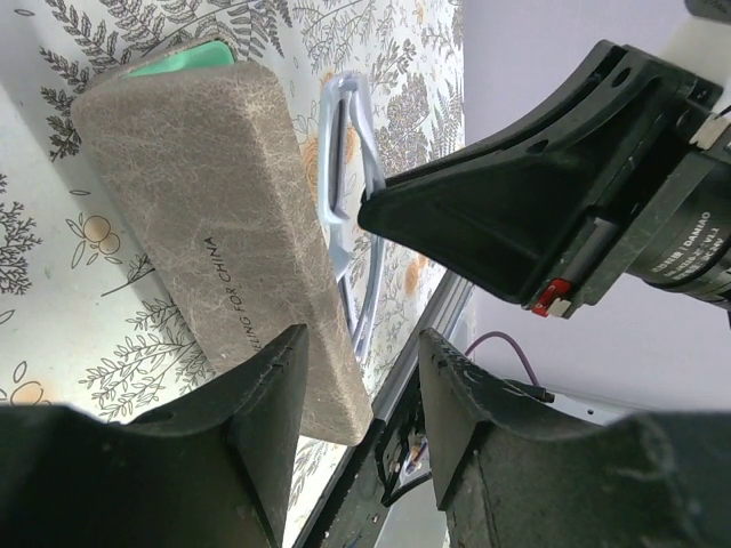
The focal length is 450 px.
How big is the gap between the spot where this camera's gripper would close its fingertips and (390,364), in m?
0.319

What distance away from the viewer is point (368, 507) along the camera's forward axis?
1.442 ft

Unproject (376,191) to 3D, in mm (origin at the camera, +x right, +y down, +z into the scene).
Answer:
(4, -39, 197)

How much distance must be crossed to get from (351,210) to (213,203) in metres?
0.210

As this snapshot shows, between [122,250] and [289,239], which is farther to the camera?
[122,250]

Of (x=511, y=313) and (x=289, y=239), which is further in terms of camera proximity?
(x=511, y=313)

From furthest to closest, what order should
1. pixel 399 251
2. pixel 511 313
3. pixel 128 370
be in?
pixel 511 313, pixel 399 251, pixel 128 370

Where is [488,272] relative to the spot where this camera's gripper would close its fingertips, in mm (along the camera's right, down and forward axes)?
(54, -22, 44)

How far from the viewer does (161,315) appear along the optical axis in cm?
19.4

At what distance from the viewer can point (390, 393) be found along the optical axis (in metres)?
0.468

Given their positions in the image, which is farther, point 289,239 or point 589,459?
point 289,239

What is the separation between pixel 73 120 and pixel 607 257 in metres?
0.188

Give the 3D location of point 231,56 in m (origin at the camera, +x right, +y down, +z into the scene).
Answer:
(-0.059, -0.096, 0.192)

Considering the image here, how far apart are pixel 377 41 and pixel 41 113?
26.5cm

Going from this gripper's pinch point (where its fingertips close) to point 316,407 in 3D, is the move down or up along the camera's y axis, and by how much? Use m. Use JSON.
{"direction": "down", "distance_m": 0.034}

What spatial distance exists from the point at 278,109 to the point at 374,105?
0.254 m

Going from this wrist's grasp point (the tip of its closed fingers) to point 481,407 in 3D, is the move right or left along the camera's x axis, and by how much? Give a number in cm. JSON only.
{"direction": "right", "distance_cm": 2.3}

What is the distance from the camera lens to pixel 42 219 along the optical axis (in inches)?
5.72

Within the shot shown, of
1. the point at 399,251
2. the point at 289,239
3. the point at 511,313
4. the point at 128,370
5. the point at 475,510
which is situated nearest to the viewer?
the point at 475,510

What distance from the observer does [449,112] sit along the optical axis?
534 millimetres

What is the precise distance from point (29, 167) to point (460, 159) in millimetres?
159

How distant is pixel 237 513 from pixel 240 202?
8.5 cm

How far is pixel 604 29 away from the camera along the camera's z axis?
511mm

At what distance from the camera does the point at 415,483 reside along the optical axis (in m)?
0.502

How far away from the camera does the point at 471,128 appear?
2.036ft

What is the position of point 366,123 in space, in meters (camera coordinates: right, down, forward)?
(0.000, -0.064, 0.184)

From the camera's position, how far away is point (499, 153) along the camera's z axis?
0.576 ft
